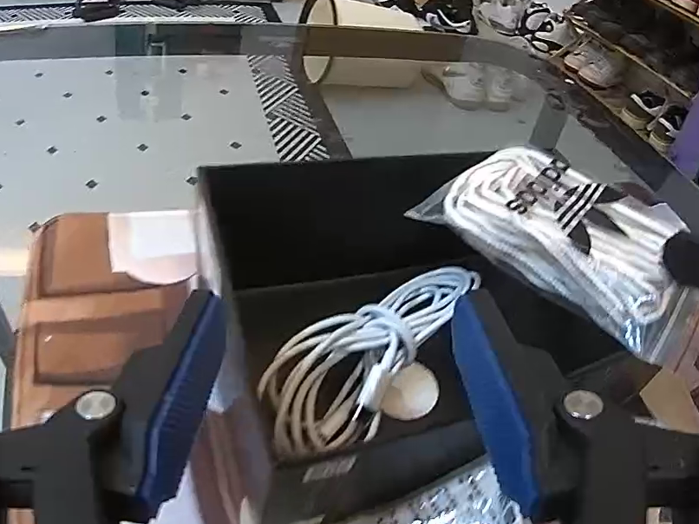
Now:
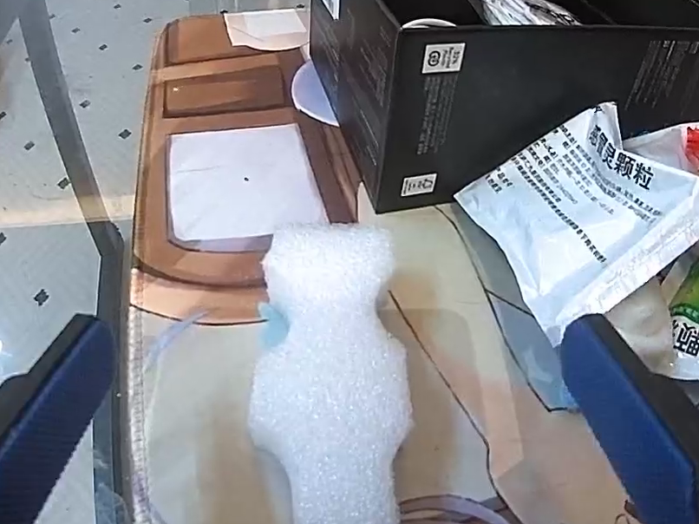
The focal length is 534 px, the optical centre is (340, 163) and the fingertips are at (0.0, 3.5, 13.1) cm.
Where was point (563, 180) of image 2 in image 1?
out of view
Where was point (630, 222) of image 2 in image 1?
out of view
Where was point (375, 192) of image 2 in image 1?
[258, 520]
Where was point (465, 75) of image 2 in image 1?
[359, 470]
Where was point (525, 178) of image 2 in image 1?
out of view
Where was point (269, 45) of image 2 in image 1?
[153, 274]
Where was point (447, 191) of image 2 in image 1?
[337, 519]
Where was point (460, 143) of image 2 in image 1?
[351, 492]
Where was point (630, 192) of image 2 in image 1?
out of view
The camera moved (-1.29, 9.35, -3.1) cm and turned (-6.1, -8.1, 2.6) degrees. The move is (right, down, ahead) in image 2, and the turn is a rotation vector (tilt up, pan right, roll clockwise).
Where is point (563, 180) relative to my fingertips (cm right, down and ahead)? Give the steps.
Match in image 1: out of view, so can't triangulate
Depth ~ 16.6 cm
Right of the camera ~ 7.4 cm
Down from the camera ~ 0.6 cm
From the fingertips = (right, down, depth) - fingertips = (7.4, 0.6, 16.6) - (0.0, 3.5, 13.1) = (7.4, -2.9, 3.5) cm
If I closed now, would that point be between the fingertips? no
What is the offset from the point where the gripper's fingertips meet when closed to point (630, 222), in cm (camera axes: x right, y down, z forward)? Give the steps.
Match in image 1: out of view, so can't triangulate
Depth ~ 13.7 cm
Right of the camera ~ 8.4 cm
Down from the camera ~ 1.7 cm
From the fingertips = (right, down, depth) - fingertips = (8.4, 1.7, 13.7) - (0.0, 3.5, 13.1) = (8.4, -1.8, 0.6) cm
If I closed now, would that point be between the fingertips? no
